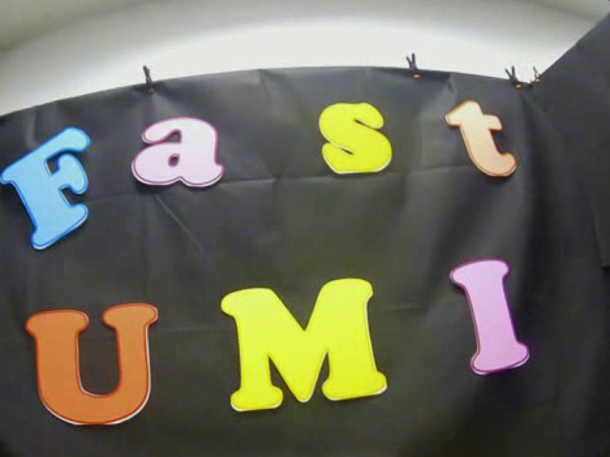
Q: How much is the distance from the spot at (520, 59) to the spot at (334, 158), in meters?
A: 1.046 meters
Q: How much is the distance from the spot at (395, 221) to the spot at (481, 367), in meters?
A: 0.412 meters
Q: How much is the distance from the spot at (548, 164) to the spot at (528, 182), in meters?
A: 0.115 meters
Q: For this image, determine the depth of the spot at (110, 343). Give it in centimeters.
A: 76.8 centimeters
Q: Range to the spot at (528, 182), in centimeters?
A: 97.2 centimeters
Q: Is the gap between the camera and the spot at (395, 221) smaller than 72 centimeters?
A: no
